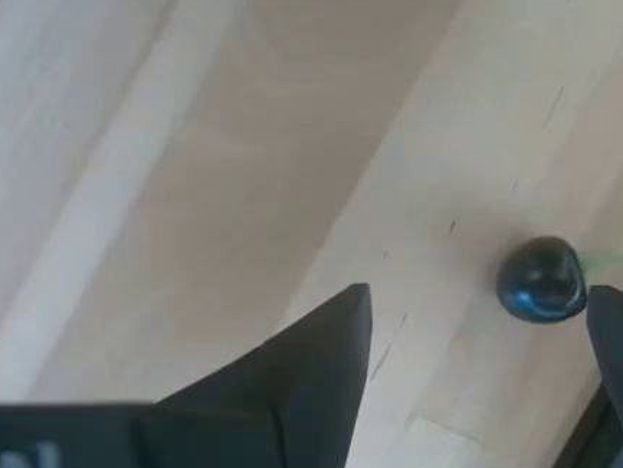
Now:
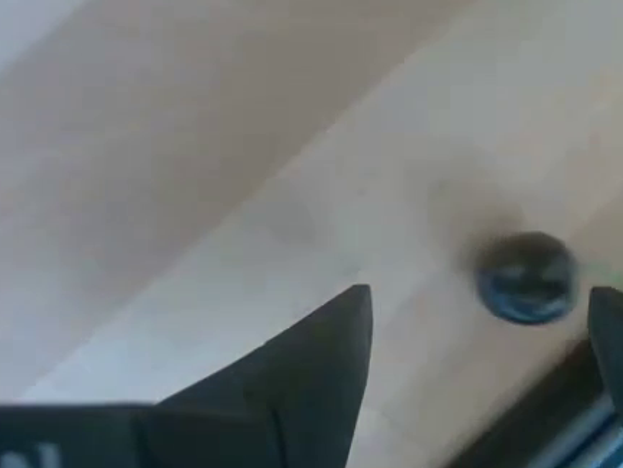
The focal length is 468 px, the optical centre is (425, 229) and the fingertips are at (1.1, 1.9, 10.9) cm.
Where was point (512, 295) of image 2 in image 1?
[537, 298]
